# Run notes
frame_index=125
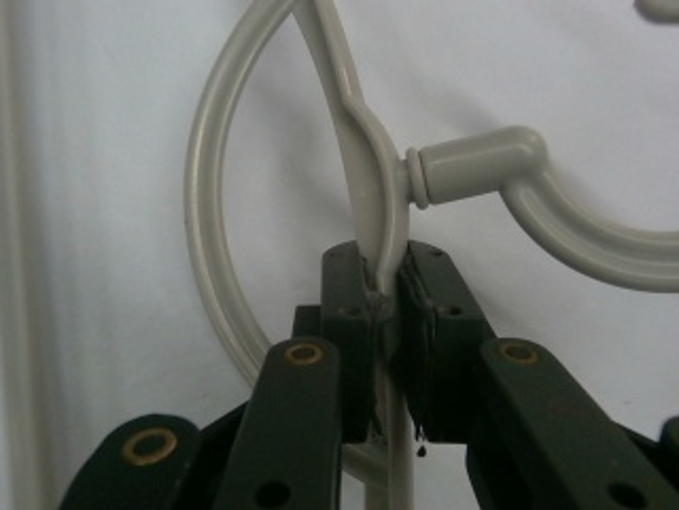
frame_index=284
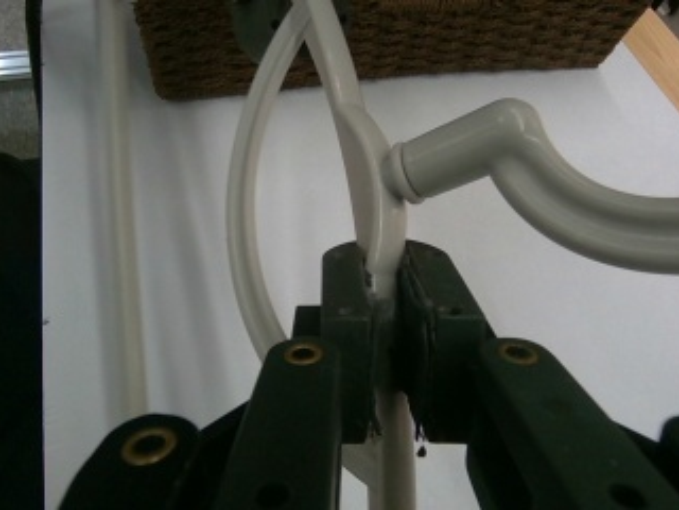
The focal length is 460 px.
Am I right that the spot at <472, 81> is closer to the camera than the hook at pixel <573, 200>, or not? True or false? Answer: False.
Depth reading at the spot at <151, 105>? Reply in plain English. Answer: It's 32.4 cm away.
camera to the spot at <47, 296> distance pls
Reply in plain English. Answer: Depth: 25.6 cm.
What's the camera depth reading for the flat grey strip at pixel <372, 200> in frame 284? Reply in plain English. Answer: Around 10.0 cm.
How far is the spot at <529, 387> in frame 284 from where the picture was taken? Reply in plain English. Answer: It's about 6.3 cm away.
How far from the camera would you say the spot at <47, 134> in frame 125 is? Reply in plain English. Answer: That's 14.5 cm.
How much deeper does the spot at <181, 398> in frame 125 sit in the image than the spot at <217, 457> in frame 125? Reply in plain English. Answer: Close to 7.1 cm.
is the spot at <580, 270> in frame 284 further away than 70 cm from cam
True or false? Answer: False.
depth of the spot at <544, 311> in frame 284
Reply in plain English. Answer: Somewhere near 29.0 cm.
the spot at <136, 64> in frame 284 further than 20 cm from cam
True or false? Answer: True.
